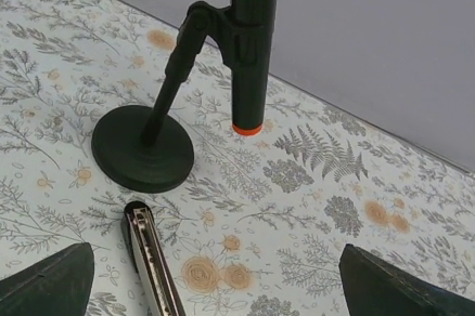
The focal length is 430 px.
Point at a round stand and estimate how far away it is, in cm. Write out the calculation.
Position in the image: (158, 168)
Endpoints: (96, 128), (189, 172)
Size in the image = √((189 - 96)² + (172 - 128)²) = 103 px
Physical size ≈ 11.0 cm
Distance = focal length · physical size / size in the image = 430 · 11.0 / 103 = 45.9 cm
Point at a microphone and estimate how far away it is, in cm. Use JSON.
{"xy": [141, 146], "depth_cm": 46.0}
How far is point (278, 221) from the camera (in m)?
0.507
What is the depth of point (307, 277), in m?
0.479
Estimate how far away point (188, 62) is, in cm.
37.1
